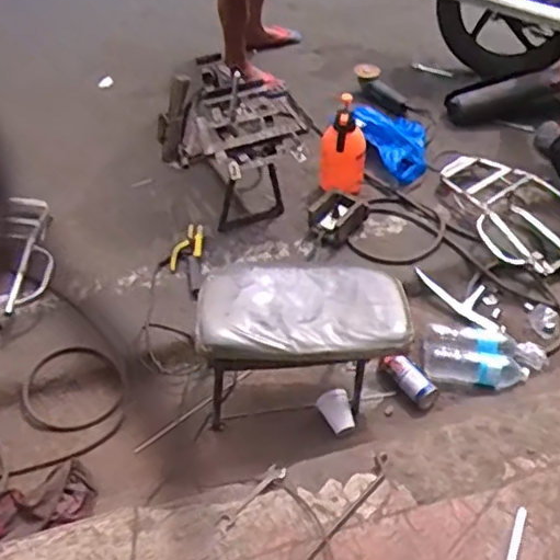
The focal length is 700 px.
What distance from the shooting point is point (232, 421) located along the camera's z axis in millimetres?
1766

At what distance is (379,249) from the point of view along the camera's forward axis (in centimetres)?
214.9

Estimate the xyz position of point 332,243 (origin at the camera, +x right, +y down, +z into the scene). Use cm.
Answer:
(15.6, -10.8, 206.4)

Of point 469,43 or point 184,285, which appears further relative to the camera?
point 469,43

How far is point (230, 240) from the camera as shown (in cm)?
210.7

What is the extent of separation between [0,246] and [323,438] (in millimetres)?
1217

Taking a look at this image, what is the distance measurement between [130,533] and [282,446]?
437 millimetres

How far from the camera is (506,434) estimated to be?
5.055ft

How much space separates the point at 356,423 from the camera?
170.3cm

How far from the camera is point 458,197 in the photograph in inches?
85.97

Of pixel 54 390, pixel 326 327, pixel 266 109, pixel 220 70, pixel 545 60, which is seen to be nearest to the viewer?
pixel 326 327

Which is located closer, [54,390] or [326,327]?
[326,327]

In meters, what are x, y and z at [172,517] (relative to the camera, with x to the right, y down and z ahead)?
(-0.217, 0.480, 1.423)

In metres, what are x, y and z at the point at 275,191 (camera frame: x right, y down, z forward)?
(-0.014, -0.281, 2.194)

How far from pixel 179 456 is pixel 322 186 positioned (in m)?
0.963

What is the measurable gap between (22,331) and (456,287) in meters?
1.241

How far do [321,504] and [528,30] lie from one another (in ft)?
6.702

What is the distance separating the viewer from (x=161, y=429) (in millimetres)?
1756

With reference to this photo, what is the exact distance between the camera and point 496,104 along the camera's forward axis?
2496 millimetres

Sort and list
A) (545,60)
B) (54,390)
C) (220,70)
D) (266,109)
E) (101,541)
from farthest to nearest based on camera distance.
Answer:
1. (545,60)
2. (220,70)
3. (266,109)
4. (54,390)
5. (101,541)

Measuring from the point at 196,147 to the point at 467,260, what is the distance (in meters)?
0.883

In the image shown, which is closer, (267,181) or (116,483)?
(116,483)

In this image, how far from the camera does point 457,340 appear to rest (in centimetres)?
184.1
